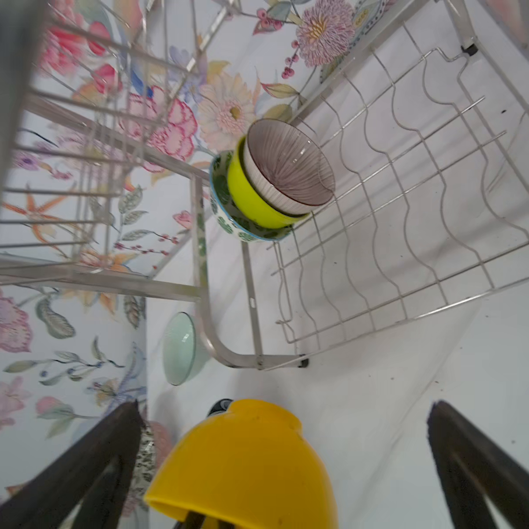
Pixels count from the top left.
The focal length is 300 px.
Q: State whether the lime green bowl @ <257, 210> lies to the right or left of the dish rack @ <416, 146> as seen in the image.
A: Left
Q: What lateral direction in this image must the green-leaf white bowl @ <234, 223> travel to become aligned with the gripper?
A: Right
